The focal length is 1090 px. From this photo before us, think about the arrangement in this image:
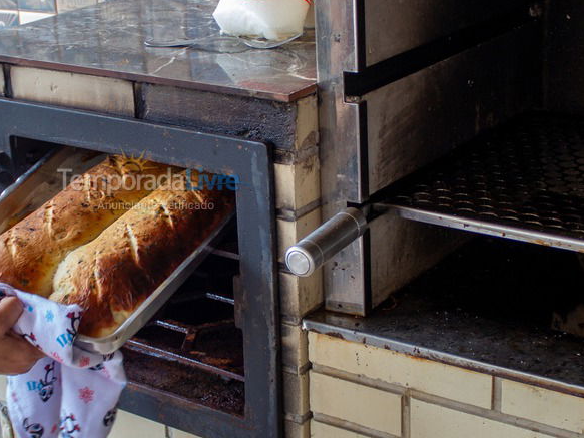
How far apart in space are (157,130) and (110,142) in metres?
0.10

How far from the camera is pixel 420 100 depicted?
66.5 inches

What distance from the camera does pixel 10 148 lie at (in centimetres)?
181

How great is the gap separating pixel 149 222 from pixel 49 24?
0.54m

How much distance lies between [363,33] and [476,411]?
1.77 feet

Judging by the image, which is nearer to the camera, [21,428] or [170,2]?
[21,428]

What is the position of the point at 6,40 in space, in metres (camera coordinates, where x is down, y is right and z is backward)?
(-0.31, -0.49, -1.83)

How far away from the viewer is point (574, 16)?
6.55 ft

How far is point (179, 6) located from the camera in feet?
6.65

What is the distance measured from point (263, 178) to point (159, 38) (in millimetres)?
402

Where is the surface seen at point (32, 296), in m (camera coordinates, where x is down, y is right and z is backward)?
(0.11, -0.36, -1.50)

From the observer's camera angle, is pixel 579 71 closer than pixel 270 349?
No

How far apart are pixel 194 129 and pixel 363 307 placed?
0.36m

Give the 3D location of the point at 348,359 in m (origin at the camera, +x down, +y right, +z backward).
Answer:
(0.21, 0.08, -1.62)

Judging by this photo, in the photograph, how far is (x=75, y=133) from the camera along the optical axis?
1694 mm

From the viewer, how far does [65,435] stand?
1.63 metres

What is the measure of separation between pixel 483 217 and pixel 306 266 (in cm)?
27

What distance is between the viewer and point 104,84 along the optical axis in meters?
1.65

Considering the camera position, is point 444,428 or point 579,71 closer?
point 444,428

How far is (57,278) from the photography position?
1.57 meters

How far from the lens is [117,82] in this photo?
1.64 m
